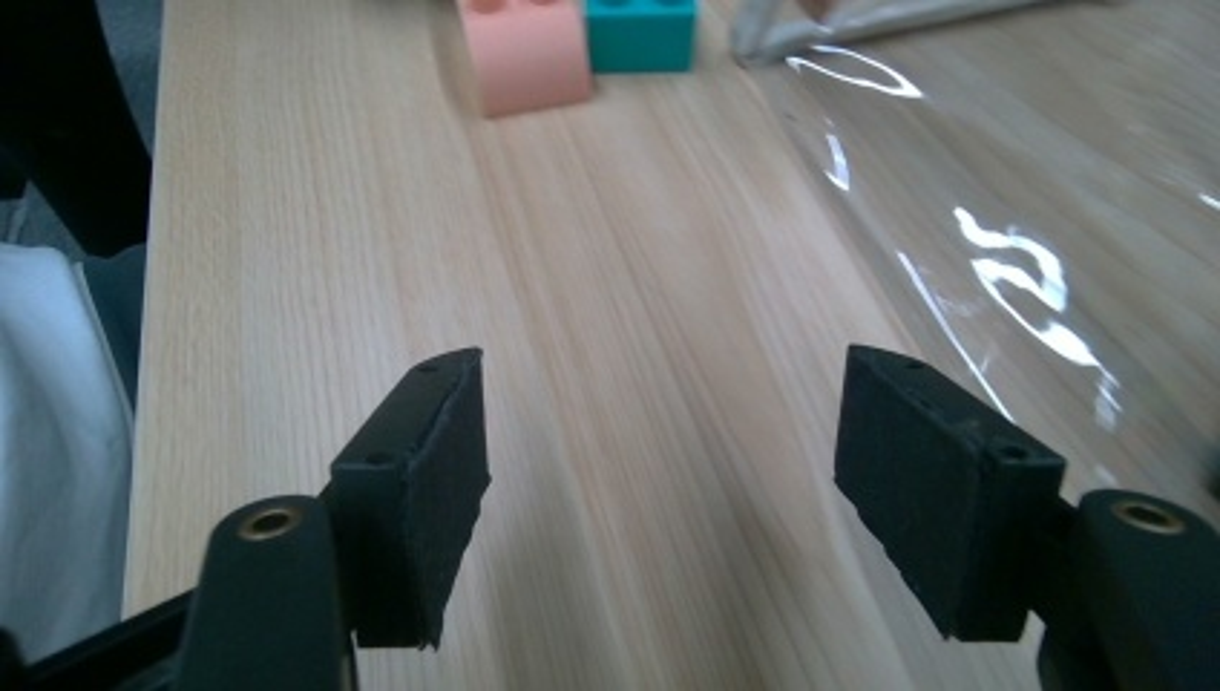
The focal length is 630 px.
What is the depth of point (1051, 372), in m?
0.13
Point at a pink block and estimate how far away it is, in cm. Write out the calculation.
Location: (522, 33)
Endpoints: (473, 59), (584, 40)
Size in pixels = √((584 − 473)² + (59 − 40)²) = 113 px
Real size ≈ 3.0 cm
Distance from the camera = focal length × real size ÷ size in pixels = 630 × 3.0 ÷ 113 = 16.7 cm
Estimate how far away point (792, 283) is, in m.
0.15
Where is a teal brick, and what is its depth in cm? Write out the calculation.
Location: (643, 30)
Endpoints: (588, 35), (694, 35)
Size in pixels = 694 − 588 = 106 px
Real size ≈ 3.0 cm
Distance from the camera = focal length × real size ÷ size in pixels = 630 × 3.0 ÷ 106 = 17.8 cm
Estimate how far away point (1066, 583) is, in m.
0.06
